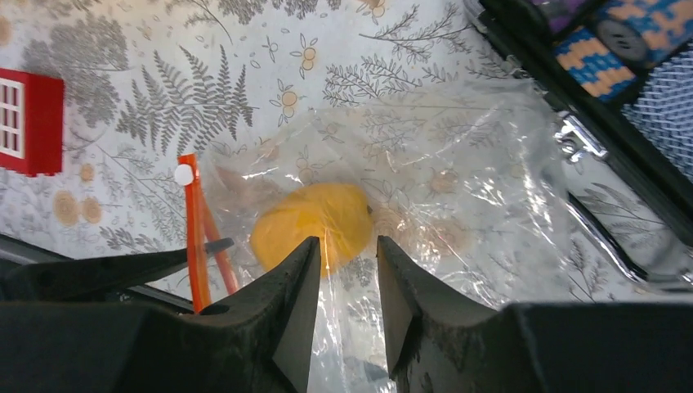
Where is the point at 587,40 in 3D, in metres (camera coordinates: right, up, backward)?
(0.117, 0.078, -0.171)

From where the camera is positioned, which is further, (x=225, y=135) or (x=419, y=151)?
(x=225, y=135)

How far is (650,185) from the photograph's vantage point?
0.573 feet

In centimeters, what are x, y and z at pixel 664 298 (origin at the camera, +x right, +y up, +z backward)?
(18.9, -5.9, -21.0)

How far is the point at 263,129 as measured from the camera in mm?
287

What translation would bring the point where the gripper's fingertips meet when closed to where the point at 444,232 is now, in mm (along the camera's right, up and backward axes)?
(68, -4, -100)

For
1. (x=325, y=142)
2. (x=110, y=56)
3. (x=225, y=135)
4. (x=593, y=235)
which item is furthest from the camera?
(x=110, y=56)

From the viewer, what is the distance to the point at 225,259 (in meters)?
0.281

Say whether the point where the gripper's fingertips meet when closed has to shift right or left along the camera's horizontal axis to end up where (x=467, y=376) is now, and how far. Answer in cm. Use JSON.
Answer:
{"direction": "right", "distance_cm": 1.6}

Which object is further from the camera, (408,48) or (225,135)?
(225,135)

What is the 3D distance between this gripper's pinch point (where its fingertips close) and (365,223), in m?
0.084

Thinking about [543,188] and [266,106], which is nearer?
[543,188]

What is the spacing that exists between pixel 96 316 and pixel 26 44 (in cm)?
49.3

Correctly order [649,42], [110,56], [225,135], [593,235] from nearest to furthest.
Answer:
[649,42]
[593,235]
[225,135]
[110,56]

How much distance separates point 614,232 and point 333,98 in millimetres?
205

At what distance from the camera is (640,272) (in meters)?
0.203

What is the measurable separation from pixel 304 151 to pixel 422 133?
9.2cm

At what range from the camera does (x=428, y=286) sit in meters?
0.091

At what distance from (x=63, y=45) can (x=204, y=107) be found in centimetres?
18.6

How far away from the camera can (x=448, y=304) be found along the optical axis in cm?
7.8

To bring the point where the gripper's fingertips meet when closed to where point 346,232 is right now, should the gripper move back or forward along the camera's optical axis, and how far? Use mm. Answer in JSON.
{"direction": "forward", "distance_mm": 74}

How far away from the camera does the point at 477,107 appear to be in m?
0.231

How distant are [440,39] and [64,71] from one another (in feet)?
1.224

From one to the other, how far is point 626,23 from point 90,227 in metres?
0.471

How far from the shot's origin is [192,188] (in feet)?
0.826

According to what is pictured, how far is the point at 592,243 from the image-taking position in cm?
21.8

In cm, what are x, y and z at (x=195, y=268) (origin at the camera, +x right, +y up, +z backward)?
(-10.4, -4.6, -23.6)
